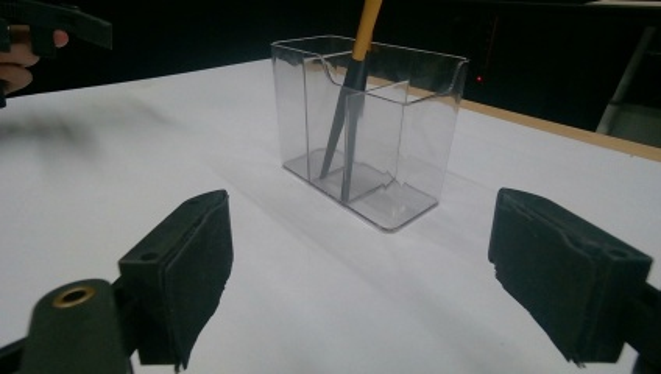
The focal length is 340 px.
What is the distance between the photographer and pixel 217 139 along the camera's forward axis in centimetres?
35.2

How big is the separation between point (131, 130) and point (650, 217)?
1.549 ft

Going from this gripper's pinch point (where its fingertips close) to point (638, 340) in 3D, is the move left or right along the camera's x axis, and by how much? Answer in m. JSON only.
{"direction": "right", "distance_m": 0.047}

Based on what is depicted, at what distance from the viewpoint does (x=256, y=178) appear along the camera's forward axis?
28.4cm

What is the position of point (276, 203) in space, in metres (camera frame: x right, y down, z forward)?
(-0.039, 0.012, 0.252)

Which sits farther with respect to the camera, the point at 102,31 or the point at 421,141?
the point at 102,31

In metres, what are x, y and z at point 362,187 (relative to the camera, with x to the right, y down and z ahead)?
(0.021, 0.001, 0.222)

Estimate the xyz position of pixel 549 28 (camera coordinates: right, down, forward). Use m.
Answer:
(0.953, -0.687, 1.459)

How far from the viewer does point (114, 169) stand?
29.7 centimetres

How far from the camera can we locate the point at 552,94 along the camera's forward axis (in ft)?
4.968

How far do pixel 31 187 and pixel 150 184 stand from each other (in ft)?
0.305

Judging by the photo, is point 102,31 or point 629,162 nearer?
point 629,162

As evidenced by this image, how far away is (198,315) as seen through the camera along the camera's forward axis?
7.5 centimetres

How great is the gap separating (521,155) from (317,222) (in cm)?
21.6

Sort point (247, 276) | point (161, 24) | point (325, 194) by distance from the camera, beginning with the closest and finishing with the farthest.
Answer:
1. point (247, 276)
2. point (325, 194)
3. point (161, 24)

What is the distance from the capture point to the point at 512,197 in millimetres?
89

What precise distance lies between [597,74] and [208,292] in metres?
1.930

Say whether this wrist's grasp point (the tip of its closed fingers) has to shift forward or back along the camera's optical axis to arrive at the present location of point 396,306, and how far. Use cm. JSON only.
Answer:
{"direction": "forward", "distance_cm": 6.0}

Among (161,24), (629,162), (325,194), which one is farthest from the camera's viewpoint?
(161,24)

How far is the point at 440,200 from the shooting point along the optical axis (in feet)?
0.831

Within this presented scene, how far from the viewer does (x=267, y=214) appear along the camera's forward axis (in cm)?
23.9

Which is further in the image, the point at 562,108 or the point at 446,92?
the point at 562,108

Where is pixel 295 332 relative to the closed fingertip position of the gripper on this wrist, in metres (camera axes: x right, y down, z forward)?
(-0.025, 0.062, 0.047)

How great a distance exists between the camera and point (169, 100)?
461mm

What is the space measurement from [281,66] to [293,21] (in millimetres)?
1180

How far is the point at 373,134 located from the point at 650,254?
18.4 centimetres

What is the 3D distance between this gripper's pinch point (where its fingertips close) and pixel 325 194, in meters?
0.151
